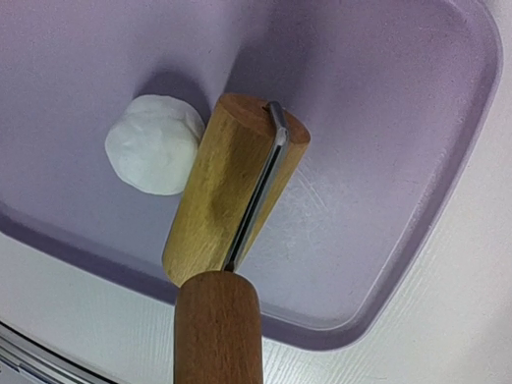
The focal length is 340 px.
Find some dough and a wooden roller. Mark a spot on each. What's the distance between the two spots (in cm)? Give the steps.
Dough: pixel (151, 144), depth ≈ 14.3 cm
Wooden roller: pixel (237, 141), depth ≈ 11.8 cm
Difference in the image plane ≈ 3.7 cm
Depth difference = 14.3 - 11.8 = 2.5 cm
Total distance = sqrt(difference in the image plane^2 + depth difference^2) = sqrt(3.7^2 + 2.5^2) = 4.5 cm
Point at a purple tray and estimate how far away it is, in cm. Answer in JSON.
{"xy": [387, 81], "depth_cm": 13.1}
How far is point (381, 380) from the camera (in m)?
0.228
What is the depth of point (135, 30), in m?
0.147
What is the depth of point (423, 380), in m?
0.218
